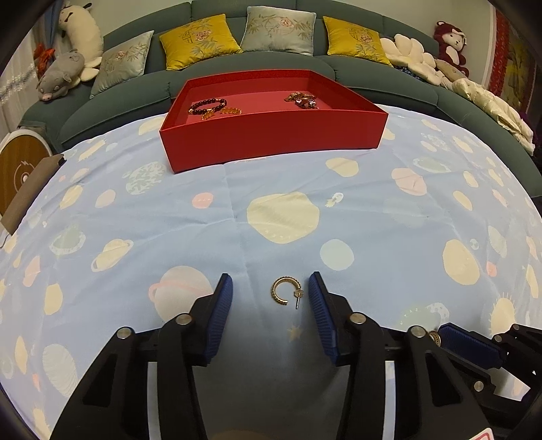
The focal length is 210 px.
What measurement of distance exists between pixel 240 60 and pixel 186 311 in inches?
39.11

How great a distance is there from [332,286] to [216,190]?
4.75 inches

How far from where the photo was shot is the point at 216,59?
2.447 feet

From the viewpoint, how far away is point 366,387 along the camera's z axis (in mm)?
43

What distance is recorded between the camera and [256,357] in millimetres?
97

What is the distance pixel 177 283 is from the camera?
0.123 m

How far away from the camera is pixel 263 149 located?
0.196 meters

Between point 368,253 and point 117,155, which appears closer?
point 368,253

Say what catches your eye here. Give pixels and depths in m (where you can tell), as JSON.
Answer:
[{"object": "red tray", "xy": [271, 142], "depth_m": 0.191}, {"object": "brown board", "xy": [30, 190]}, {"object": "green sofa", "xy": [257, 64], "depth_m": 0.682}, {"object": "dark bead bracelet", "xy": [207, 105]}, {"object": "round wooden disc", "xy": [17, 169]}, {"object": "gold hoop earring", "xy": [286, 291]}]

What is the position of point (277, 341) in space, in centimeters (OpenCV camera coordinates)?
(0.3, 6.2, 10.3)

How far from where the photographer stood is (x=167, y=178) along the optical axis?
0.187 m

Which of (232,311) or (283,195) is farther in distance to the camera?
(283,195)

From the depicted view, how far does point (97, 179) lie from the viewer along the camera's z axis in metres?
0.197

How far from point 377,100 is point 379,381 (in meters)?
1.066

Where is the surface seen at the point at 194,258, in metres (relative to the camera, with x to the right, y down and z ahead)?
(-0.053, 0.021, 0.135)

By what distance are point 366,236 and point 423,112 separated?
1198 mm

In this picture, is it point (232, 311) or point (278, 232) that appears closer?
point (232, 311)

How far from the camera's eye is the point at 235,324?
0.357 ft
